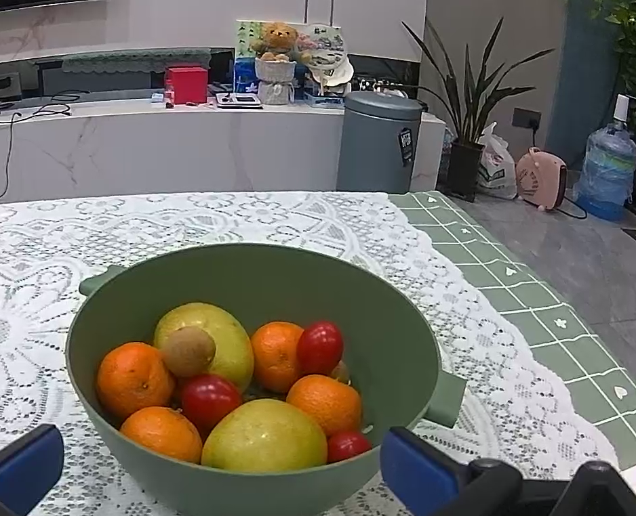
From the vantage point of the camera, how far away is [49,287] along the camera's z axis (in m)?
0.415

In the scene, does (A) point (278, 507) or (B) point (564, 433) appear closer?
(A) point (278, 507)

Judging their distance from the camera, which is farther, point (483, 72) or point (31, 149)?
point (483, 72)

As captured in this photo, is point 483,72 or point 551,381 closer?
point 551,381

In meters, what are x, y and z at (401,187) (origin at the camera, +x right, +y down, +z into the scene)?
(0.274, -0.230, 1.630)

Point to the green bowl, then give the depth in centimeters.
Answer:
[257, 281], 34.6 centimeters

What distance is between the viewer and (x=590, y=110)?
2.264 meters

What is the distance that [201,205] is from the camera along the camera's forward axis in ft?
1.991

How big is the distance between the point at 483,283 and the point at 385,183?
112.7 cm

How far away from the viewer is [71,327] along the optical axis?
0.792 feet

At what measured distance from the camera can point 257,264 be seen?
13.61 inches

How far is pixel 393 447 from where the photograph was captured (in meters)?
0.118

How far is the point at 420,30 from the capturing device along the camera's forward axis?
1901mm

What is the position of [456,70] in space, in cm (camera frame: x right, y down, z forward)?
(60.3, -78.8, 198.8)

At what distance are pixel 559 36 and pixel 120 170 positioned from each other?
2.019 metres

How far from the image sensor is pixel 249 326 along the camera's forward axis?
34.8 cm

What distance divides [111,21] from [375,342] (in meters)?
1.709

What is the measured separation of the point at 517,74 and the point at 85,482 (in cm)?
235.4
